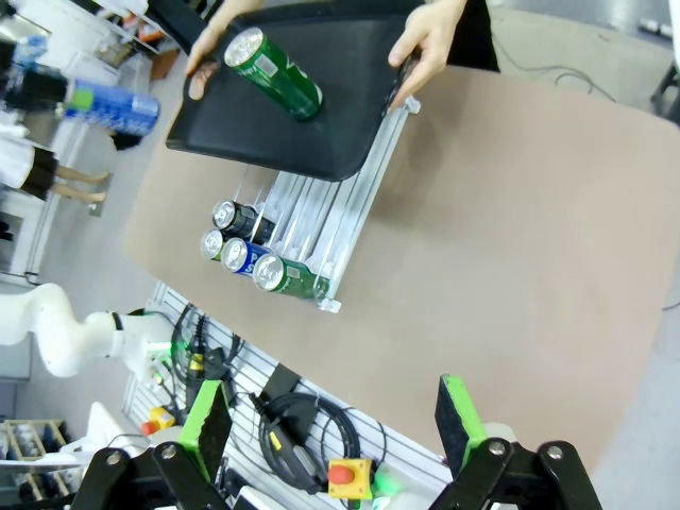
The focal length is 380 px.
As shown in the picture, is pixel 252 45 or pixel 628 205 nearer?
pixel 252 45

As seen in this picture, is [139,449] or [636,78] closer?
[139,449]

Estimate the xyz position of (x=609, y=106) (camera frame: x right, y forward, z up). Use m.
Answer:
(0.420, 0.466, 0.249)

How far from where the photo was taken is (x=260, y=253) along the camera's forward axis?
58.0 cm

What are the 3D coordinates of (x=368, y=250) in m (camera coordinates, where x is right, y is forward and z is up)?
(0.042, 0.614, 0.024)

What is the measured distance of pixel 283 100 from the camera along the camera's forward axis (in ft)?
1.411

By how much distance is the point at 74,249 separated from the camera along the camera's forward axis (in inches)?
119.12

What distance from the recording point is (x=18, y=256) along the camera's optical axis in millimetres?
3278

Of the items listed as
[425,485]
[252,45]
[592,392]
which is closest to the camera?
[252,45]

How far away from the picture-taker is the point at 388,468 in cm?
66.8

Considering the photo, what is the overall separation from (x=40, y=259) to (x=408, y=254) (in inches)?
183.06

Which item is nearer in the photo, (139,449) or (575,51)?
(139,449)

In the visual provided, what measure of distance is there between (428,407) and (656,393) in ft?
3.363

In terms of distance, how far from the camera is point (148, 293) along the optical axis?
2.291m

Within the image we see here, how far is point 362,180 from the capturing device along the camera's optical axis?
63.4 cm

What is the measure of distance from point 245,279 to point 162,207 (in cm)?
37.1

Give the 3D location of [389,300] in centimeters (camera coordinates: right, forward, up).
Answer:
(7.3, 58.3, -5.3)

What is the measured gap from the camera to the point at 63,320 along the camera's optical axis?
0.704 meters

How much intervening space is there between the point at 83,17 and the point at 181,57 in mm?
1449

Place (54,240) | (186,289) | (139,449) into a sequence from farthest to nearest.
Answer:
(54,240) → (139,449) → (186,289)

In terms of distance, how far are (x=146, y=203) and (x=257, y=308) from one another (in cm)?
51.4

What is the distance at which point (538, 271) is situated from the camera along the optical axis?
48.9 cm

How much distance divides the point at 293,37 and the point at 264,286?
1.254ft
